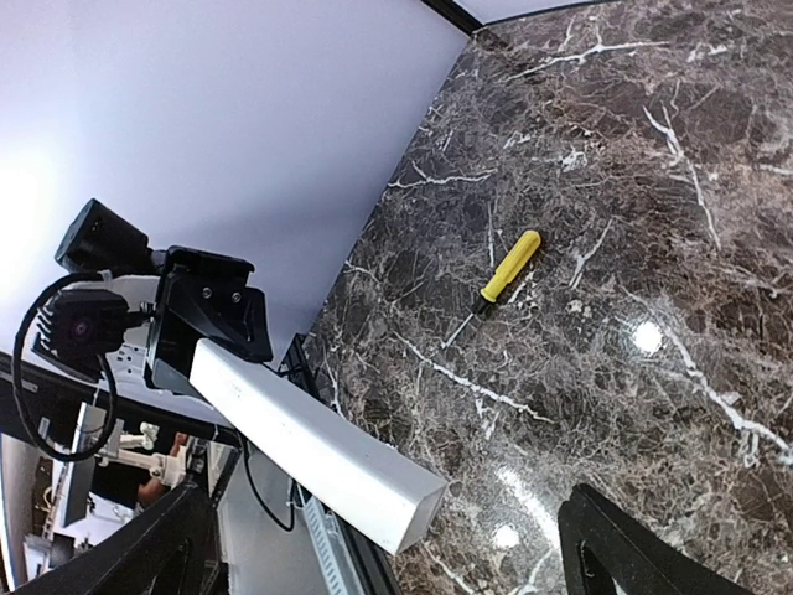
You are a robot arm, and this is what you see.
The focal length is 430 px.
Is the yellow-handled screwdriver located at 513,263 right of the gripper or left of it? Right
Suppose you drive the end effector forward by 20 centimetres. Would you still come up short of the yellow-handled screwdriver located at 513,263? Yes
